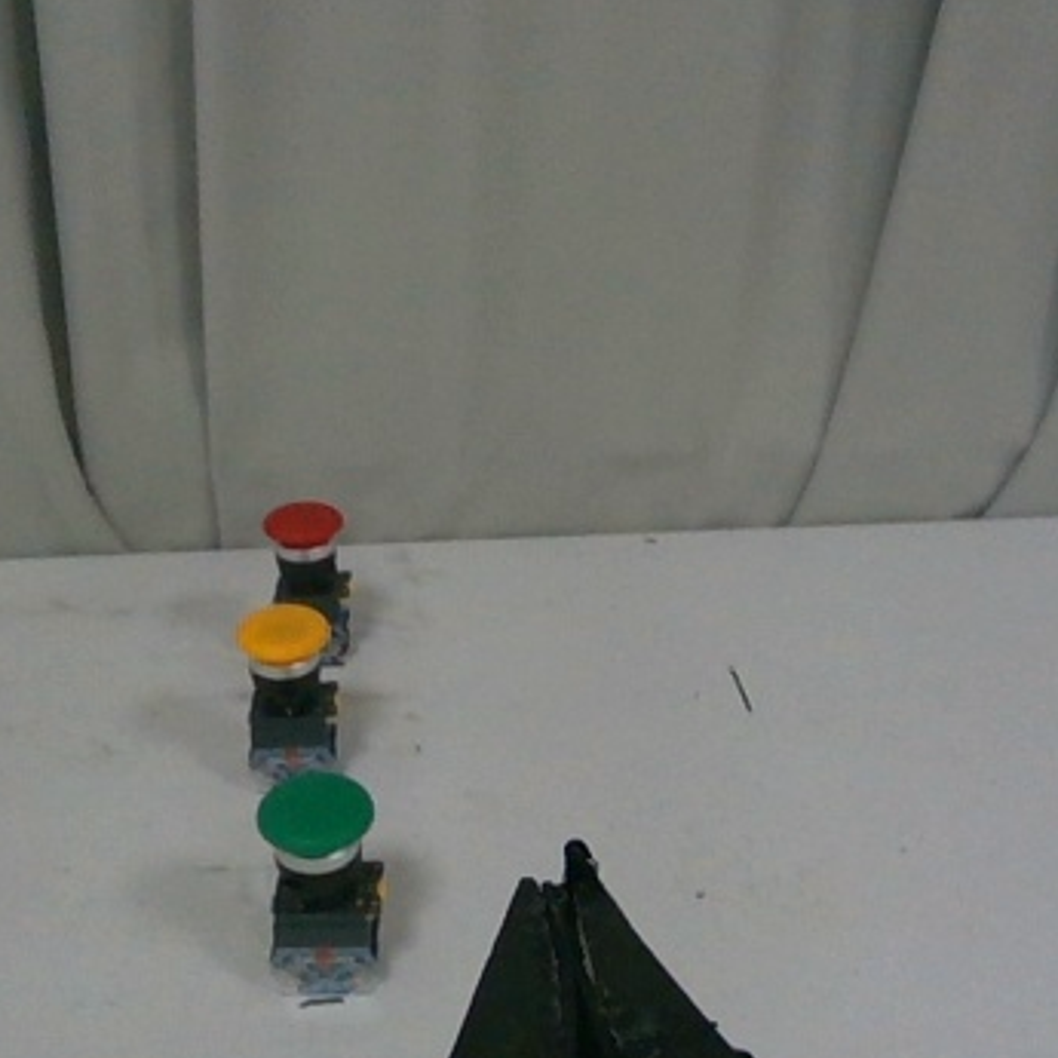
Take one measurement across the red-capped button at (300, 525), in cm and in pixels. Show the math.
True size ≈ 3.6 cm
Opposite edges: (265, 525), (341, 525)
Apparent size = 341 − 265 = 76 px
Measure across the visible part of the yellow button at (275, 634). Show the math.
True size ≈ 3.7 cm
Opposite edges: (237, 634), (329, 634)
Apparent size = 329 − 237 = 92 px
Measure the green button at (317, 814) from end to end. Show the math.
True size ≈ 3.6 cm
Opposite edges: (259, 814), (372, 814)
Apparent size = 372 − 259 = 113 px
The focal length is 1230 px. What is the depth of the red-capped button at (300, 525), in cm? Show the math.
Distance = focal length × true size ÷ apparent size = 1230 × 3.6 ÷ 76 = 58.3 cm
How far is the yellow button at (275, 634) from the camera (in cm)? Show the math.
Distance = focal length × true size ÷ apparent size = 1230 × 3.7 ÷ 92 = 49.5 cm
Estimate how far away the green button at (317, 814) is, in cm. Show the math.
Distance = focal length × true size ÷ apparent size = 1230 × 3.6 ÷ 113 = 39.2 cm
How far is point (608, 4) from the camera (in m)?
0.534
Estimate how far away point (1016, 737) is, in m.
0.542
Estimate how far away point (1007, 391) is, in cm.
65.2
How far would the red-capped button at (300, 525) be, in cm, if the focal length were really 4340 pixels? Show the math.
Distance = focal length × true size ÷ apparent size = 4340 × 3.6 ÷ 76 = 205.6 cm
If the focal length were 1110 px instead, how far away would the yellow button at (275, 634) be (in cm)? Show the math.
Distance = focal length × true size ÷ apparent size = 1110 × 3.7 ÷ 92 = 44.6 cm
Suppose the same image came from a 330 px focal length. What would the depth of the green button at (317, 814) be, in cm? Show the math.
Distance = focal length × true size ÷ apparent size = 330 × 3.6 ÷ 113 = 10.5 cm
